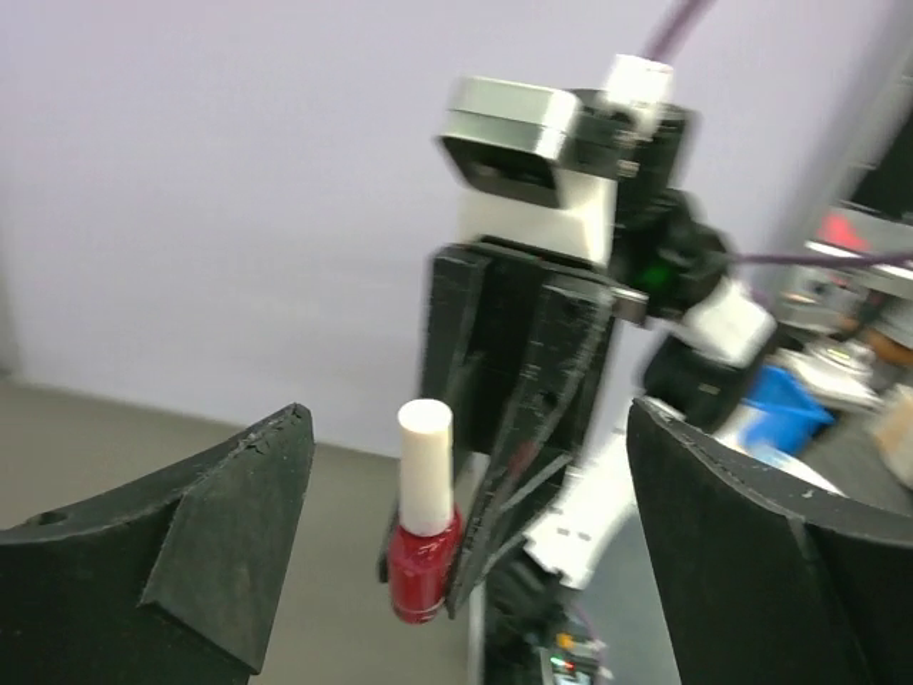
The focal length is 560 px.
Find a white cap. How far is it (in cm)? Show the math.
Pixel: (425, 420)
Opposite edges: (400, 468), (452, 467)
Apparent size = √((452 − 400)² + (468 − 467)²) = 52 px
Physical size ≈ 1.5 cm
Depth = focal length × physical size / apparent size = 560 × 1.5 / 52 = 16.2 cm
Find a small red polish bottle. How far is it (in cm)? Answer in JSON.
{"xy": [425, 535], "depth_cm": 17.8}
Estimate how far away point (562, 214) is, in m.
0.200
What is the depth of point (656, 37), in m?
0.585
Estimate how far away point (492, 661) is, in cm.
58.5
